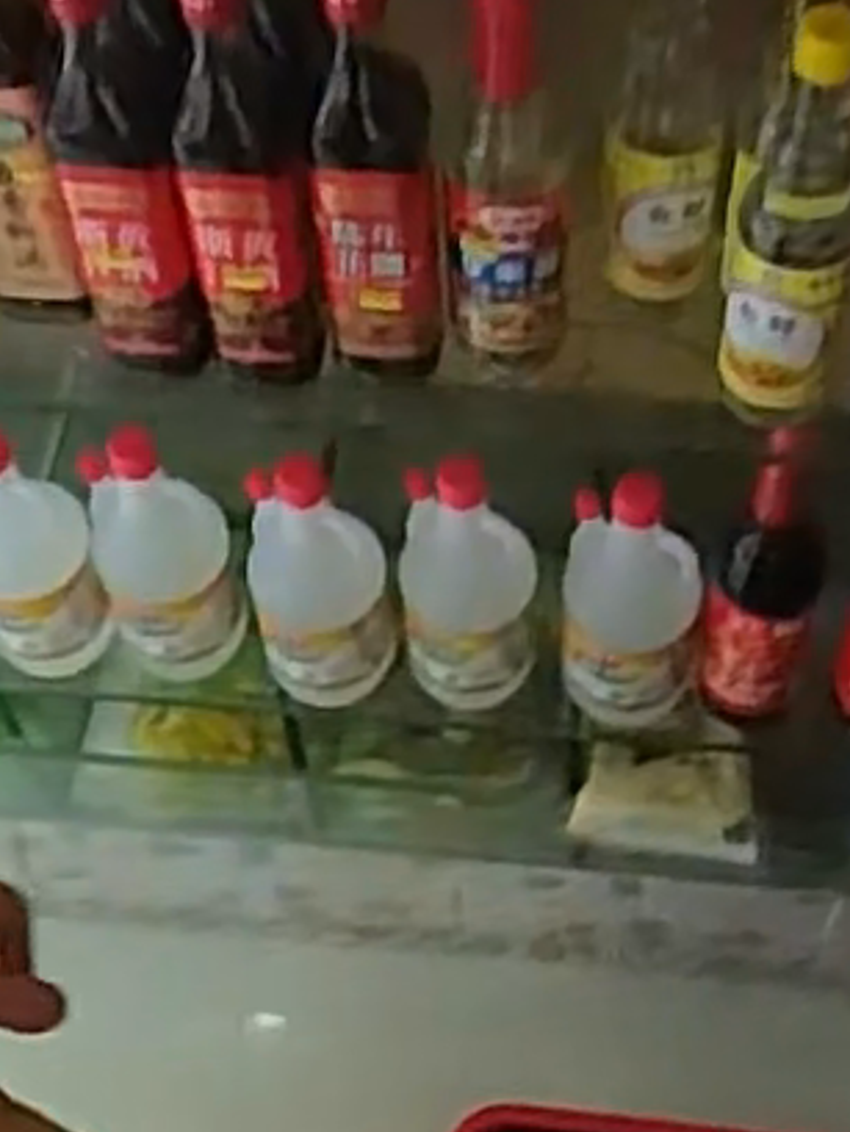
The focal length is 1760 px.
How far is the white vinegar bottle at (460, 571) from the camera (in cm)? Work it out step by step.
Edges: (467, 456), (467, 717)
Physical size ~ 17.4 cm
Size in pixels = 717 - 456 = 261 px
Distance from the camera = focal length * physical size / size in pixels = 1760 * 17.4 / 261 = 117.3 cm
